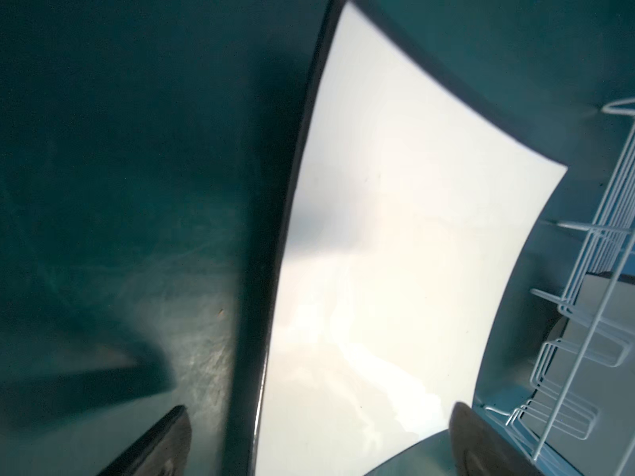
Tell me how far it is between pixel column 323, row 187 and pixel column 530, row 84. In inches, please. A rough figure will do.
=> Approx. 7 inches
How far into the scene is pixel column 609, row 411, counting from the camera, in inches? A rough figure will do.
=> Approx. 10 inches
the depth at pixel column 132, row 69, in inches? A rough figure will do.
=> Approx. 3 inches
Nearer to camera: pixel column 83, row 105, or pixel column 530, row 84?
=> Pixel column 83, row 105
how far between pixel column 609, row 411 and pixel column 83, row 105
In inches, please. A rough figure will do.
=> Approx. 18 inches
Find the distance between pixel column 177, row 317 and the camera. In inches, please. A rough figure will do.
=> Approx. 4 inches
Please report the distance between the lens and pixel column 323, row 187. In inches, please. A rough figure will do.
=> Approx. 4 inches
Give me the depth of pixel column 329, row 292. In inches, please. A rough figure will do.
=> Approx. 5 inches
